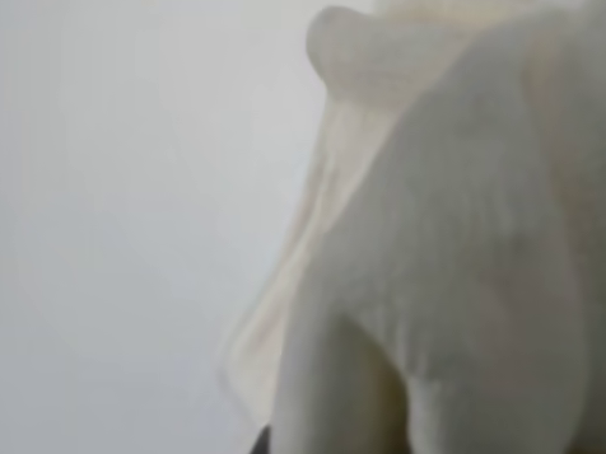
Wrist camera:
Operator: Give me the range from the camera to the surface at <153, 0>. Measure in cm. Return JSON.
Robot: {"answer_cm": 25.7}
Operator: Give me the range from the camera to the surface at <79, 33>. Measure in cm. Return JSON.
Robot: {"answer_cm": 29.9}
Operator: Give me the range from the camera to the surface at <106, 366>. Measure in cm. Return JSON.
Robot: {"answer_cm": 28.1}
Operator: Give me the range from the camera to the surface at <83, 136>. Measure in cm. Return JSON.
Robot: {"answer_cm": 29.7}
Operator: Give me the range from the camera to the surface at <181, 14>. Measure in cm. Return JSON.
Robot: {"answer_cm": 24.5}
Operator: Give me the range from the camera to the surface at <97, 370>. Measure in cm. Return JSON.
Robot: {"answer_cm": 28.6}
